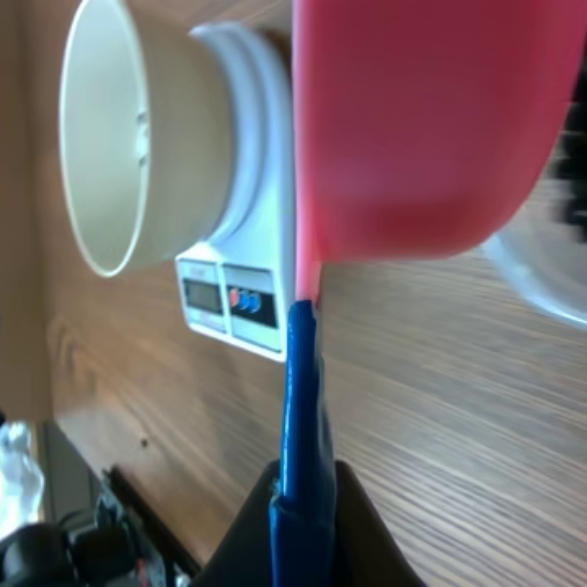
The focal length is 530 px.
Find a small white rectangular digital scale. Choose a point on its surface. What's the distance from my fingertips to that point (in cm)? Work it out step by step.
Where the fingertips would meet: at (309, 486), depth ≈ 9.5 cm
Small white rectangular digital scale: at (235, 268), depth ≈ 36.5 cm
Ahead = object depth − fingertip depth = 36.5 − 9.5 = 27.0 cm
Right of the fingertips ≈ -5.2 cm
Down from the fingertips ≈ -5.2 cm
Total distance = √(ahead² + right² + down²) = √(27.0² + (-5.2)² + (-5.2)²) = 28.0 cm
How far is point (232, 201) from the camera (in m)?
0.320
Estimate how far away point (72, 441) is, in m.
0.946
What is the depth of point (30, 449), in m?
2.045
